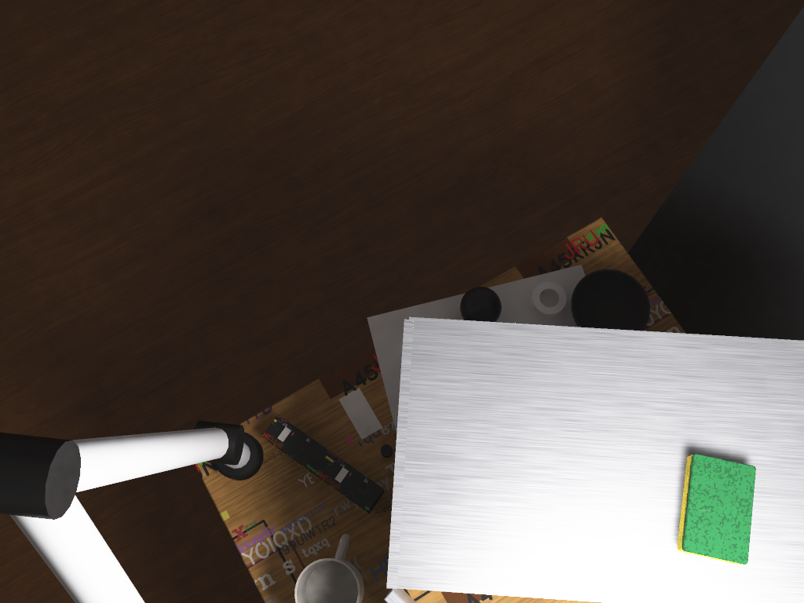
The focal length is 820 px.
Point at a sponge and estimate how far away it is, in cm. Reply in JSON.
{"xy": [717, 509], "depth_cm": 90.4}
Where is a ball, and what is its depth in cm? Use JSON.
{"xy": [480, 305], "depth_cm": 128.4}
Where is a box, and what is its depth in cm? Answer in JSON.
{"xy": [323, 463], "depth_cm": 123.4}
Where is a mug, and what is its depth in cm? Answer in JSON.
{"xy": [330, 579], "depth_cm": 122.1}
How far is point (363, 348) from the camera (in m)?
2.152
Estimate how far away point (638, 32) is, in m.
2.445
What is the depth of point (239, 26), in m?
2.459
